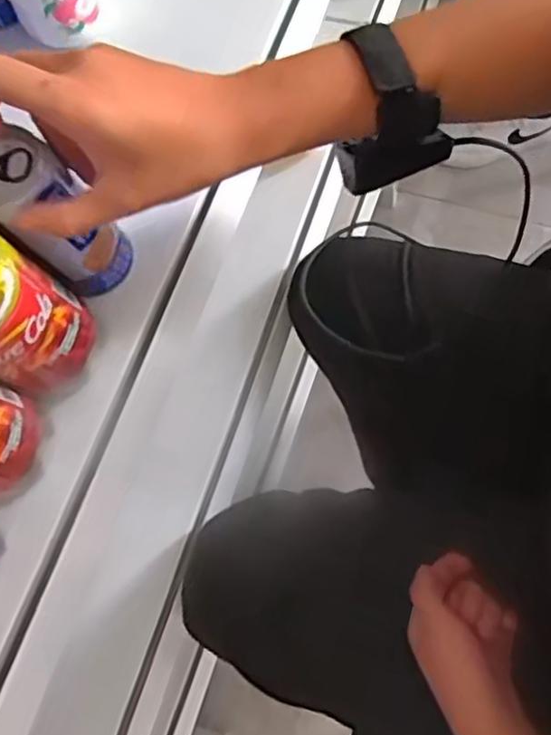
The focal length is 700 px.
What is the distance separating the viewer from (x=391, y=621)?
2.071ft

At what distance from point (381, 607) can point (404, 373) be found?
19.9 cm

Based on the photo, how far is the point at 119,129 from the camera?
1.080 feet

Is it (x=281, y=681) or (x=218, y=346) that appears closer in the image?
(x=281, y=681)

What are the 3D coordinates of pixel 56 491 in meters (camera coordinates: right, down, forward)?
(-0.127, 0.068, 0.468)

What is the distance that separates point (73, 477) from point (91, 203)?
0.190 meters

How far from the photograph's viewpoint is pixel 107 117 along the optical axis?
12.80 inches

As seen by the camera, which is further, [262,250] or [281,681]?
[262,250]

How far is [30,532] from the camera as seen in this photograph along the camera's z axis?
1.527ft

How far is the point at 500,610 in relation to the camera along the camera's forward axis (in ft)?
1.765

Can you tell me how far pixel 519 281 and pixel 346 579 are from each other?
1.018 feet

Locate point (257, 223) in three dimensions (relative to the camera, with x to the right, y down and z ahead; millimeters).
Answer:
(-16, -163, 761)

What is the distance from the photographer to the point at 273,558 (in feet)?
2.204

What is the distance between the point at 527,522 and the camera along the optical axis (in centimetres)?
56.9

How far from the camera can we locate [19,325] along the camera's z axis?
0.375 metres

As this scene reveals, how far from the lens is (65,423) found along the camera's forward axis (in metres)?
0.464

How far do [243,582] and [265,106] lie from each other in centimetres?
45.1

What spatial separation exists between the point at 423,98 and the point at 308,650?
1.568ft

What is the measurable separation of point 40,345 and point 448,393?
0.354 m

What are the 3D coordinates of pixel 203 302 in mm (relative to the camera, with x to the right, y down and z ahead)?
(-74, -79, 788)
